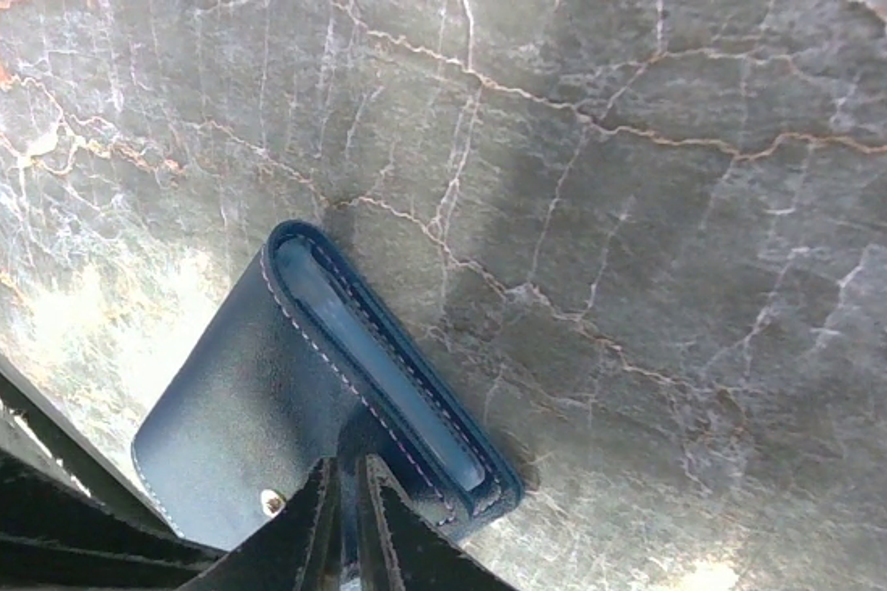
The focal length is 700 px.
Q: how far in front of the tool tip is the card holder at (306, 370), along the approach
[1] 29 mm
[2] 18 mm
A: [2]
